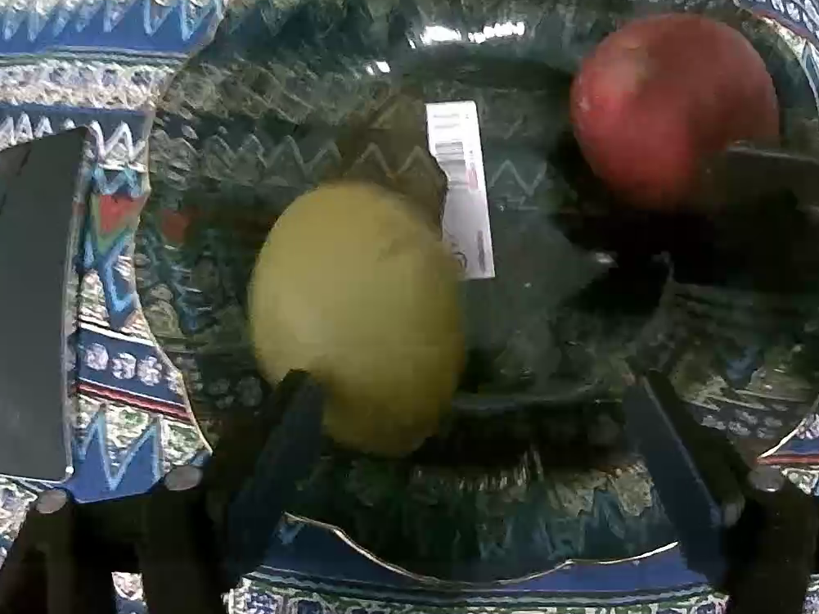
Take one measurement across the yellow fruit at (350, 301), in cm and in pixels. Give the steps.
Real size ~ 6.7 cm
Edges: (272, 228), (451, 395)
Size in pixels = sqrt((451 - 272)**2 + (395 - 228)**2) = 245 px
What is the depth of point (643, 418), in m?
0.097
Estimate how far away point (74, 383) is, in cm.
15.0
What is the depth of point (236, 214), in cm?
15.7
